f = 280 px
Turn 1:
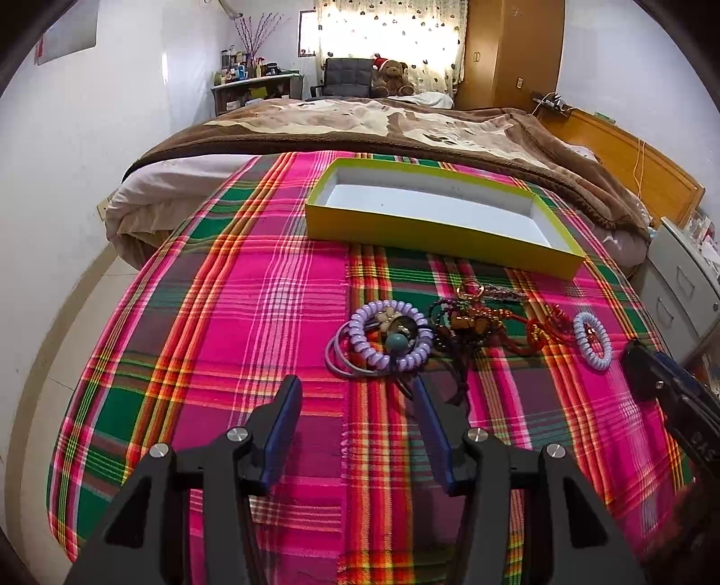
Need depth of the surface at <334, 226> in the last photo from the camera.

About 22.8 cm.

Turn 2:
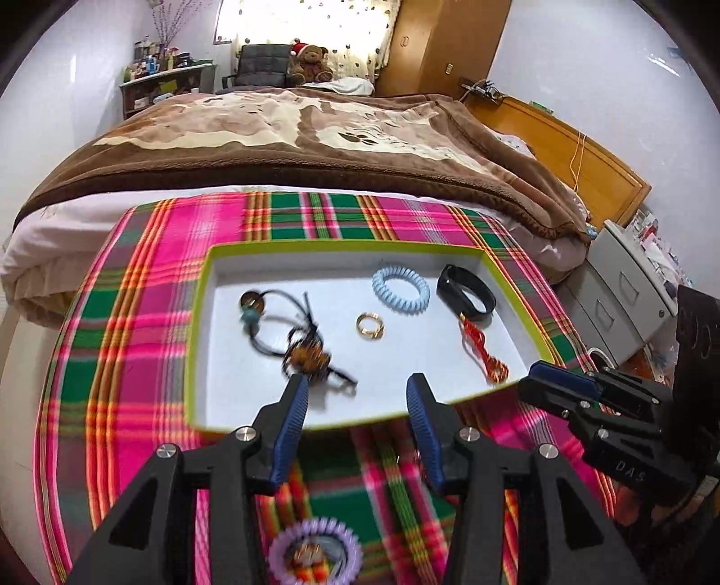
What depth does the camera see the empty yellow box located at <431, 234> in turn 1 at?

About 21.7 cm.

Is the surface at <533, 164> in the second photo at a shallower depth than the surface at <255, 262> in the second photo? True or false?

False.

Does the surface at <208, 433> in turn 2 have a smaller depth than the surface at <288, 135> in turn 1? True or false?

True.

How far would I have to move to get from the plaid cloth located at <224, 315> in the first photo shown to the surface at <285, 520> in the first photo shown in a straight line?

About 13.6 cm.

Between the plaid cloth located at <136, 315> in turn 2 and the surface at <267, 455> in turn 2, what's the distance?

About 19.4 cm.

